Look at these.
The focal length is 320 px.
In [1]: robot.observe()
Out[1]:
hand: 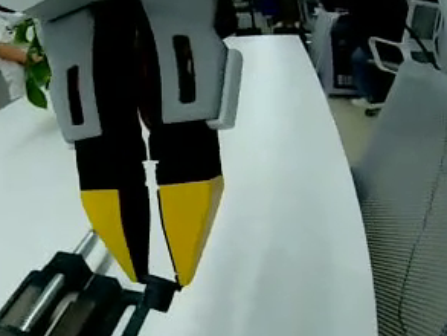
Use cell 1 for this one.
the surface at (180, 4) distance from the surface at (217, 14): 14 mm
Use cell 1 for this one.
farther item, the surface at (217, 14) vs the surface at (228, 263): the surface at (228, 263)
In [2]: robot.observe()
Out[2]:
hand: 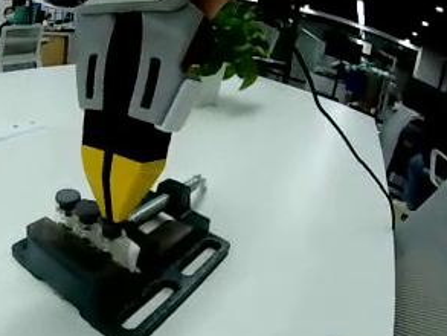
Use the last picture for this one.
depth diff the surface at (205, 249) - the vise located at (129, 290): 92 mm
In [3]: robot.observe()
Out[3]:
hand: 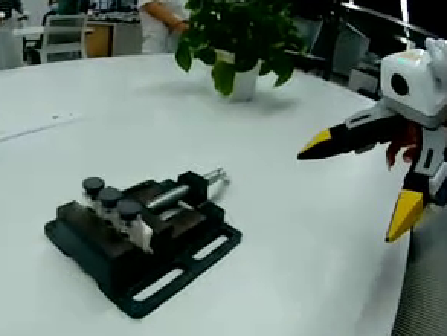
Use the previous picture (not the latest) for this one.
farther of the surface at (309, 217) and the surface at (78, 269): the surface at (309, 217)
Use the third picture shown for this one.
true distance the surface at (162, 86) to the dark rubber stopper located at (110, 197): 697 mm
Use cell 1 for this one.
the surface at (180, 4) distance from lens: 112 mm
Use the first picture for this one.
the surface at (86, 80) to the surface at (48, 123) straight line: 752 mm
